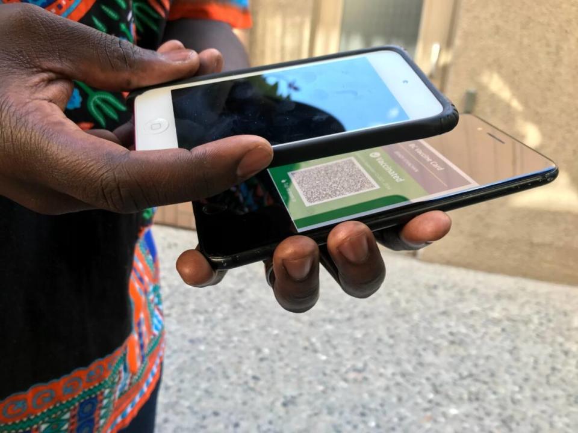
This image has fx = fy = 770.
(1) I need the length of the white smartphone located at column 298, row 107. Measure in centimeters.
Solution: 11.8
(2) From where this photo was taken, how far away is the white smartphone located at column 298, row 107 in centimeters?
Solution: 29.5
